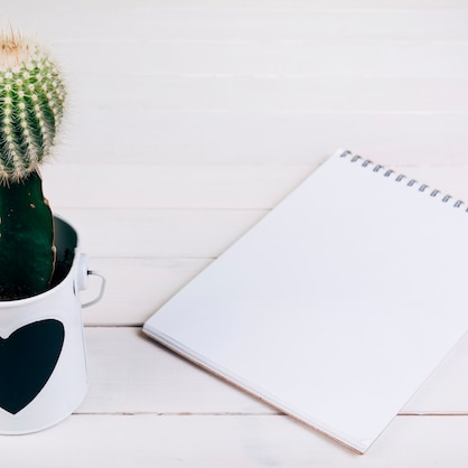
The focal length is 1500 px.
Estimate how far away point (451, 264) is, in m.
1.004
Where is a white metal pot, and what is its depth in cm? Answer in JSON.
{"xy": [12, 343], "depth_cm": 84.7}
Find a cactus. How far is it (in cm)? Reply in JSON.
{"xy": [6, 166], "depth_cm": 81.2}
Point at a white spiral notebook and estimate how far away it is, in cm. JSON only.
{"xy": [345, 296], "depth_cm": 97.8}
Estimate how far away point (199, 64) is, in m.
1.239
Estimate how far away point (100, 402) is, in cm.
91.4
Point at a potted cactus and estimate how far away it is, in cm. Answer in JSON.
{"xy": [9, 250], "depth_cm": 86.5}
